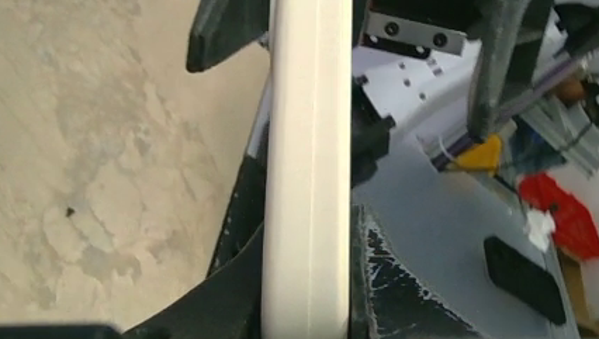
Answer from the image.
[request] For this photo, is the point at [227, 94] or the point at [205, 262] closer to the camera?
[reply] The point at [205, 262].
[request] For this image, is the point at [92, 59] less than 1000 mm away from the camera?
[reply] Yes.
[request] Find the depth of the point at [17, 318].
[reply] 405 mm.
[request] What's the range from the camera to the point at [14, 252]?
[reply] 426 mm.
[request] Determine the distance from the point at [595, 154] to the point at [92, 59].
[reply] 1183 mm.
[request] Determine whether the point at [574, 207] or the point at [595, 154] is closer to the camera.
[reply] The point at [595, 154].
[request] Tell me how far it is between the point at [205, 262] and the point at [227, 94].
[reply] 221 mm.
